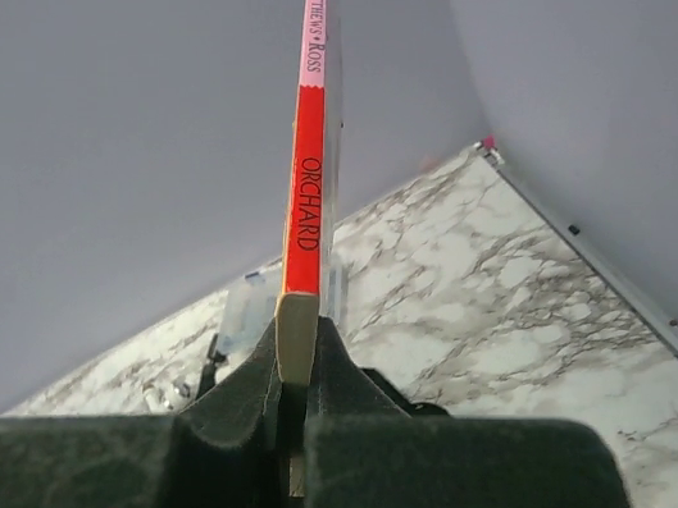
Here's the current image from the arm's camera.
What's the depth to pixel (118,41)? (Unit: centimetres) Roughly 63.8 centimeters
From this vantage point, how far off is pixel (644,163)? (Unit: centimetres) Roughly 46.9 centimeters
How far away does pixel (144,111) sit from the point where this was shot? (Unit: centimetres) Roughly 70.0 centimeters
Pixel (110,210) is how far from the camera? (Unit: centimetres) Roughly 77.7 centimeters
